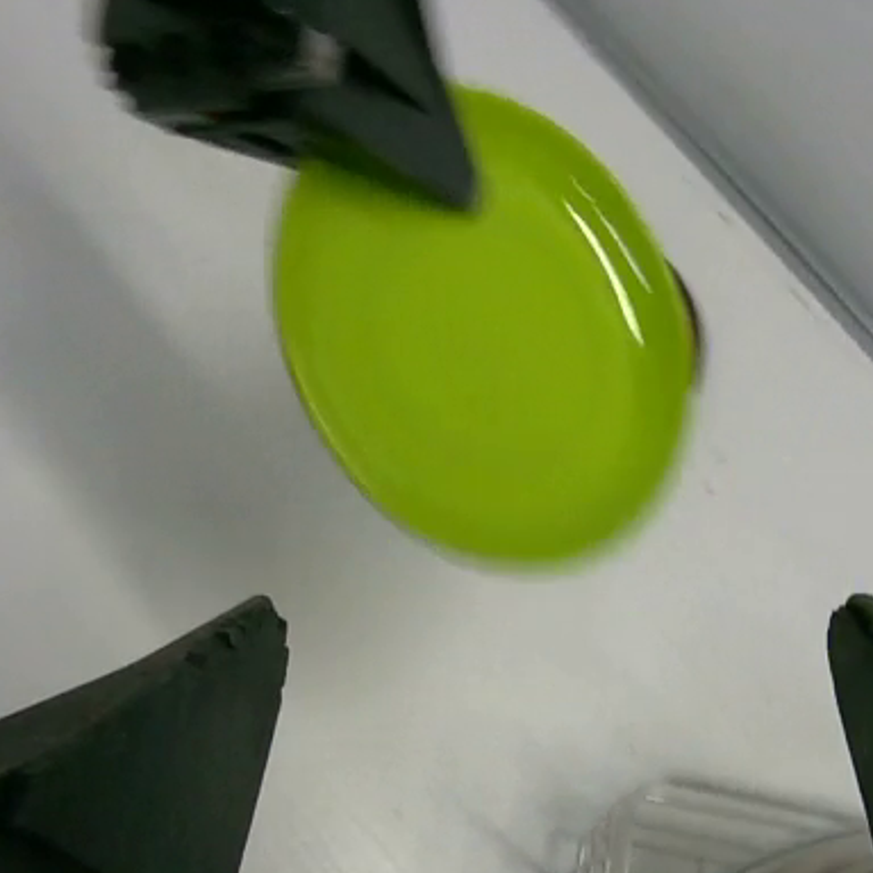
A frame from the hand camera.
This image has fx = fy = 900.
Operator: In photo terms, if a rope tied to the dish rack at (674, 835) is pulled leftwards, does the dish rack at (674, 835) move away from the centre or toward the centre? Format: JSON
Robot: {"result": "toward the centre"}
Operator: Cropping away the half of the image without the part of the dish rack at (674, 835), which half would be kept, left or right? Format: JSON
Robot: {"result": "right"}
